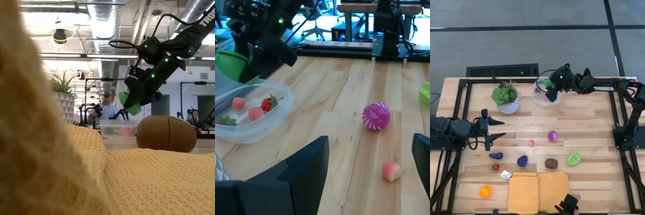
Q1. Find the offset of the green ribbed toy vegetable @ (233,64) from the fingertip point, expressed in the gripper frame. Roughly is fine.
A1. Left: 222 millimetres, up: 13 millimetres, forward: 253 millimetres.

